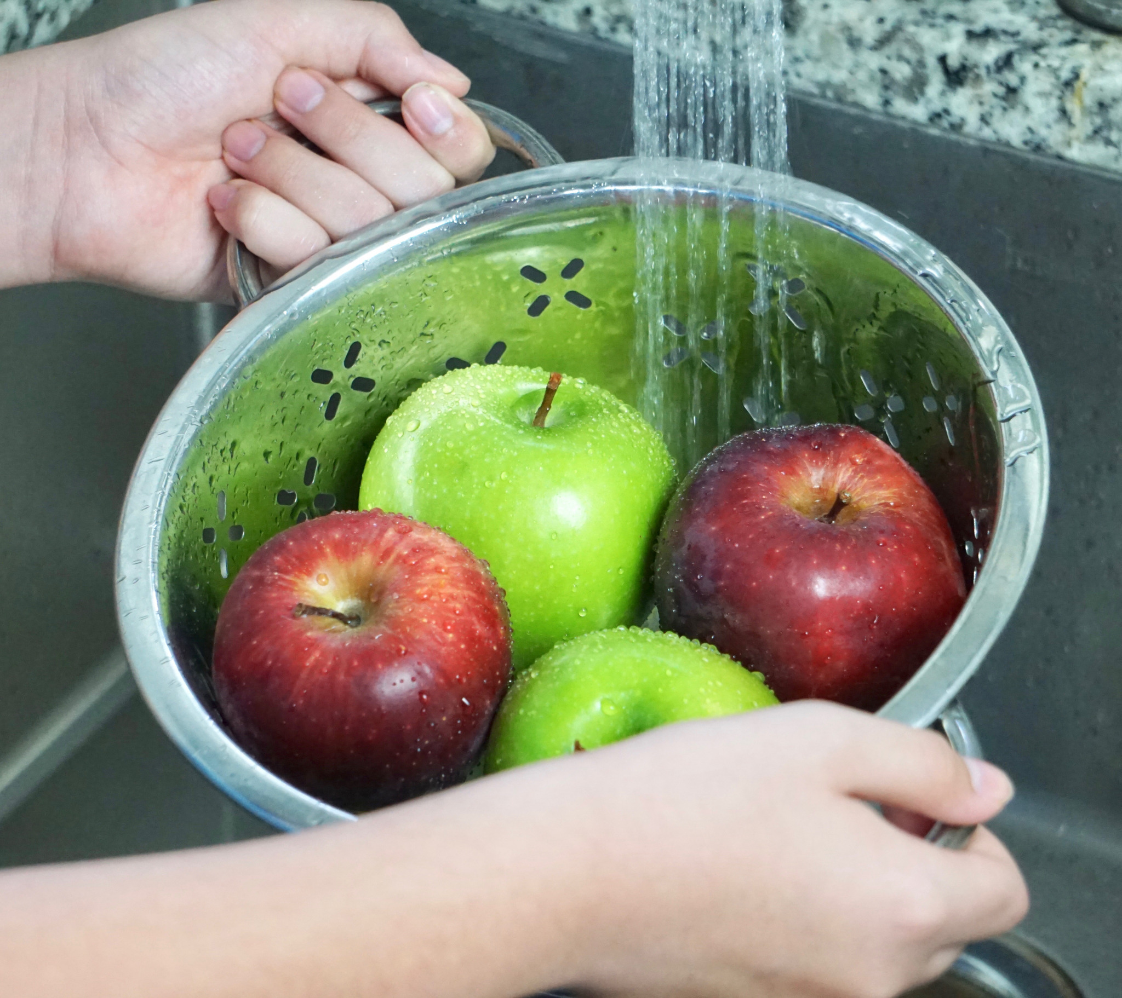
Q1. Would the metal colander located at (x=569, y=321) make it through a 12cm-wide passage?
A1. No.

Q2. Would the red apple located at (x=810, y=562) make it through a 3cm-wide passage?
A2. No.

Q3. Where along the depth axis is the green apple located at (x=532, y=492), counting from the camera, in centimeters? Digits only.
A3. 46.2

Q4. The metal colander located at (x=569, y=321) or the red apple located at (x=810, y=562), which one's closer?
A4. red apple

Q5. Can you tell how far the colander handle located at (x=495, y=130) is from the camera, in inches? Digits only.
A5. 20.9

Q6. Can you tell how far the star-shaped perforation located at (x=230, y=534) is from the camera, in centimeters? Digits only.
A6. 47.9

